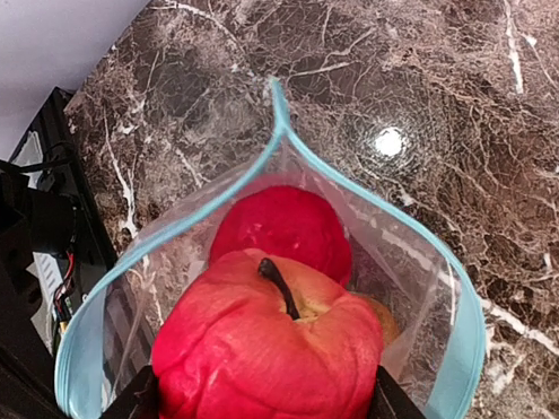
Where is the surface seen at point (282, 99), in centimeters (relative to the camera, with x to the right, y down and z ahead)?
(0.3, -8.0, 27.5)

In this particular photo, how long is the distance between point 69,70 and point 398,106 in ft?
1.358

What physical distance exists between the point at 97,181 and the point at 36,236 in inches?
3.43

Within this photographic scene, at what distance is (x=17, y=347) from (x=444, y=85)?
25.5cm

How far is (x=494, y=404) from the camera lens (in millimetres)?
182

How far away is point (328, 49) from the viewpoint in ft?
0.883

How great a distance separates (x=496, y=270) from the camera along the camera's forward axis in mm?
197

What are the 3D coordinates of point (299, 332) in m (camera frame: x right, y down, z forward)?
(0.004, 0.026, 0.080)

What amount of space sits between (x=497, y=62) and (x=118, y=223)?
13.23 inches

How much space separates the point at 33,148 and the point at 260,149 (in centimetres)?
36.0

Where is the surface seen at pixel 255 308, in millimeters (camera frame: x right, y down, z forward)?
(-5, 21, 81)

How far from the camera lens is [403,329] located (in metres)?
0.199

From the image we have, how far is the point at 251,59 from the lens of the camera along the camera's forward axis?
11.81 inches

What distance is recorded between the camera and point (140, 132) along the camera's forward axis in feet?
1.133

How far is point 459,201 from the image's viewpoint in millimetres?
213

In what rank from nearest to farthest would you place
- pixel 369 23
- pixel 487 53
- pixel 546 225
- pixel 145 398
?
pixel 145 398 → pixel 546 225 → pixel 487 53 → pixel 369 23

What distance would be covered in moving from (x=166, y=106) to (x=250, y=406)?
313mm

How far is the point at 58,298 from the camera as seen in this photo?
14.14 inches

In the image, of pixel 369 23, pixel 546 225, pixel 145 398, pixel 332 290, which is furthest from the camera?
pixel 369 23

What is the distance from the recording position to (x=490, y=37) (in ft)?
0.705

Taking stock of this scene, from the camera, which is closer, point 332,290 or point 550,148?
point 332,290

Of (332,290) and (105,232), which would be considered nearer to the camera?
(332,290)
